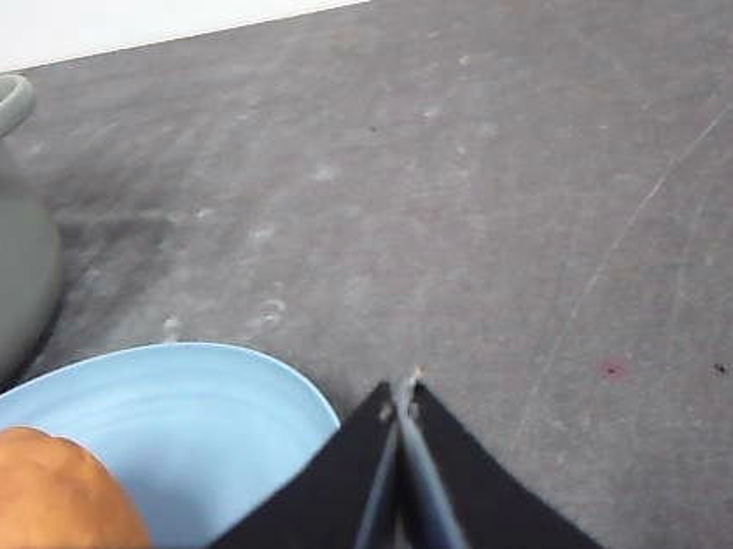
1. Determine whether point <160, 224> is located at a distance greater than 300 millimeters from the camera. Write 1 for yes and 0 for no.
1
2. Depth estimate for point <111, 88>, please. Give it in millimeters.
713 millimeters
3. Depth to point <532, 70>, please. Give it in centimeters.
51.6 centimeters
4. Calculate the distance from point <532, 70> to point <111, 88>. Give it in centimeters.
39.3 centimeters
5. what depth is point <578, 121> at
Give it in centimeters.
44.4 centimeters
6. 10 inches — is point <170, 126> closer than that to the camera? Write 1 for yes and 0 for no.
0
